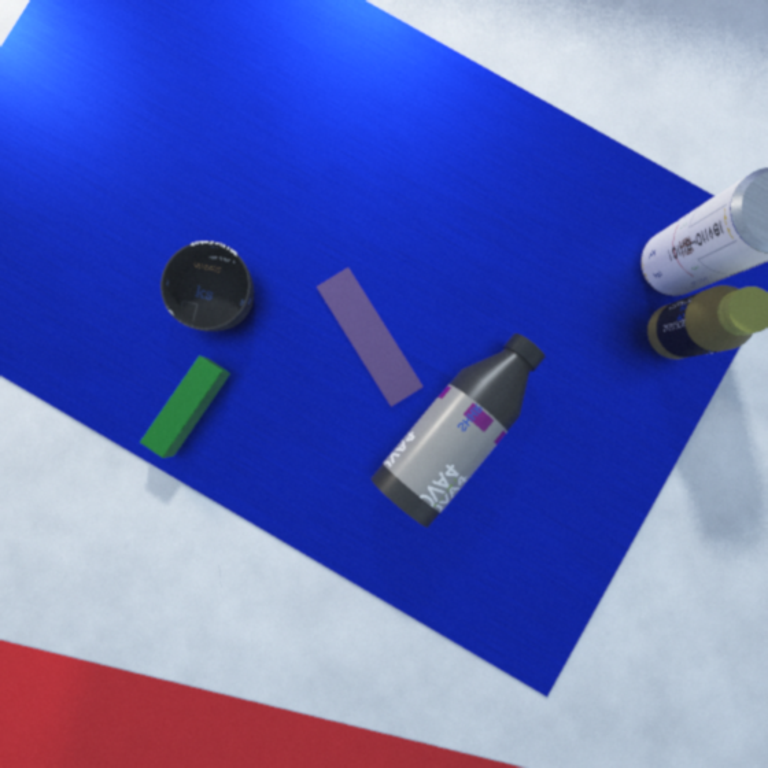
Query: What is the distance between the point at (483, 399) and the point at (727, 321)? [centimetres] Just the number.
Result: 16.4
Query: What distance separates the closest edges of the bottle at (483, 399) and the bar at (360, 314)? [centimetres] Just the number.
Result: 2.0
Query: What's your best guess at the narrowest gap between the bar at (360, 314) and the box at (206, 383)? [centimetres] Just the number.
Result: 9.5
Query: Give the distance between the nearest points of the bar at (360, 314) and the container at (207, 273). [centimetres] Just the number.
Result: 5.0
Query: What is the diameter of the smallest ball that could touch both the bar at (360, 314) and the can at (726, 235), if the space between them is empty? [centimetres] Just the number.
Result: 19.9
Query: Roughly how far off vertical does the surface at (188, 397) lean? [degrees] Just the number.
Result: 90
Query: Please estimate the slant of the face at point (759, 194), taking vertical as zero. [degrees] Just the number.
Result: 90
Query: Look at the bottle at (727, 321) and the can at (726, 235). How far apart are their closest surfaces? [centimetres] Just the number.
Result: 0.6
